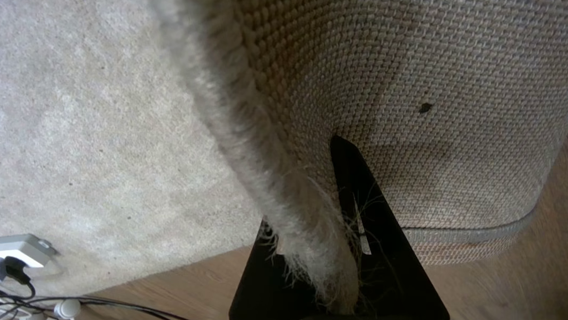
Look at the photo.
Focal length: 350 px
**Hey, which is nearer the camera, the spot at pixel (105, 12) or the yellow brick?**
Not in the image.

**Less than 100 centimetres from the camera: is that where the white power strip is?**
Yep.

